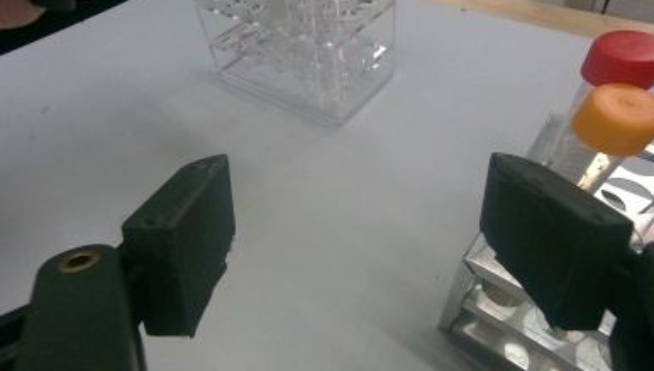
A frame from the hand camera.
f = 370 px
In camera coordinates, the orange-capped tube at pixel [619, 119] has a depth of 4 inches.
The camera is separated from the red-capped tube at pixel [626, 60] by 4 inches.
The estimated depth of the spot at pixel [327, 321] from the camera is 8 inches.
